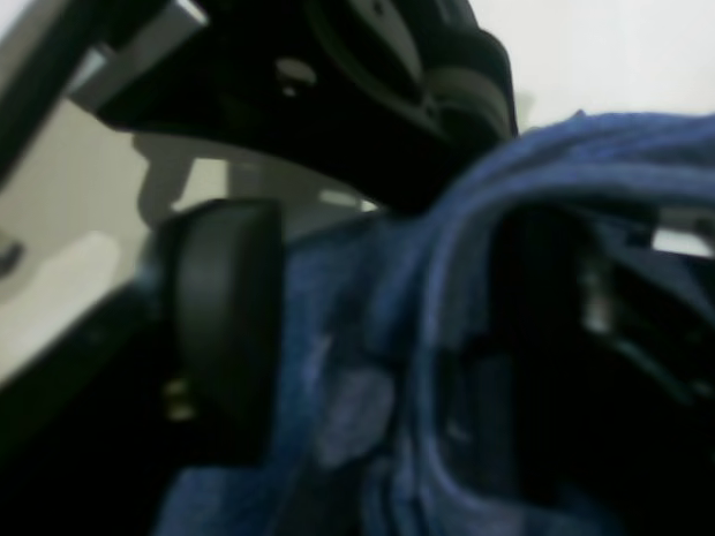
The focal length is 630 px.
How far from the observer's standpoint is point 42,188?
17.3cm

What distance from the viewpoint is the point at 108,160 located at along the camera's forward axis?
168 millimetres

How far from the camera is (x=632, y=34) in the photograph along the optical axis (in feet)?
0.441

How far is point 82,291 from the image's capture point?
0.559ft

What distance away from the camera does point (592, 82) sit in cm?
13.7

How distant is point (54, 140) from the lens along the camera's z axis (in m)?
0.173

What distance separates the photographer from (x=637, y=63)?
0.134 meters

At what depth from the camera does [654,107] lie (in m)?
0.134

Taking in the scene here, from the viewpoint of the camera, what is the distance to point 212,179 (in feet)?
0.529

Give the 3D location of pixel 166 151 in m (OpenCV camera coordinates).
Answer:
(-0.047, -0.029, 0.164)
